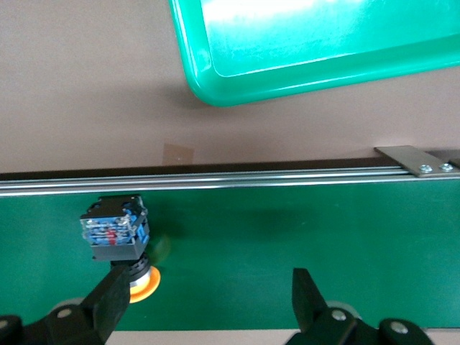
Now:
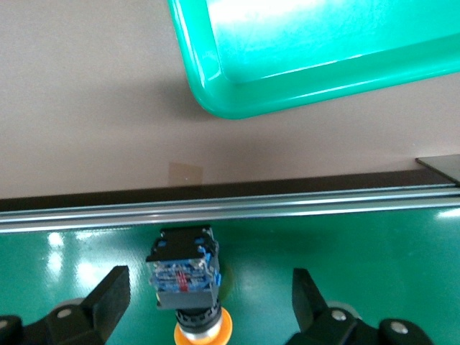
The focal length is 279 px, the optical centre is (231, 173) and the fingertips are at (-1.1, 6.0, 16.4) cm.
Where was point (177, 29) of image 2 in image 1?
[177, 28]
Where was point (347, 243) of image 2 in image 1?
[311, 212]
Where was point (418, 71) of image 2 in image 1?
[376, 72]
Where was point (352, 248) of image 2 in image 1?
[315, 217]
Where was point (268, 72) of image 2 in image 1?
[252, 69]
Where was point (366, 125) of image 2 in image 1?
[333, 117]
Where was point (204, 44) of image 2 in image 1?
[198, 42]
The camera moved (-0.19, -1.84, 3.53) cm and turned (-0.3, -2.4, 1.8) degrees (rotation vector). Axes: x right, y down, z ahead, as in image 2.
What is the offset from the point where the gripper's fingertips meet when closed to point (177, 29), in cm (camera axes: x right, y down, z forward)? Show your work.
Match in image 1: (177, 28)
Lens distortion: small
Corrected for the turn = (177, 28) rotated by (0.3, 2.4, -1.8) degrees = (184, 29)
Disparity in x = 184 - 177 = 7 px, too small to triangulate
Depth ≈ 17.3 cm
Right of the camera = (x - centre x) · depth / focal length = (177 - 231) · 17.3 / 279 = -3.3 cm
Down from the camera = (y - centre y) · depth / focal length = (29 - 173) · 17.3 / 279 = -8.9 cm
From the fingertips = (right, down, depth) - fingertips = (-3.3, -8.9, 17.3) - (-1.1, 6.0, 16.4) = (-2.2, -14.9, 0.9) cm
Between the fingers? no
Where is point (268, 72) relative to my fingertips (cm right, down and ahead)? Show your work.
Match in image 1: (252, 69)
Lens distortion: small
Corrected for the turn = (252, 69) rotated by (0.3, 2.4, -1.8) degrees = (261, 66)
Disparity in x = 261 - 268 = -7 px, too small to triangulate
Depth ≈ 20.0 cm
Right of the camera = (x - centre x) · depth / focal length = (268 - 231) · 20.0 / 279 = 2.7 cm
Down from the camera = (y - centre y) · depth / focal length = (72 - 173) · 20.0 / 279 = -7.2 cm
From the fingertips = (right, down, depth) - fingertips = (2.7, -7.2, 20.0) - (-1.1, 6.0, 16.4) = (3.8, -13.2, 3.6) cm
Between the fingers? no
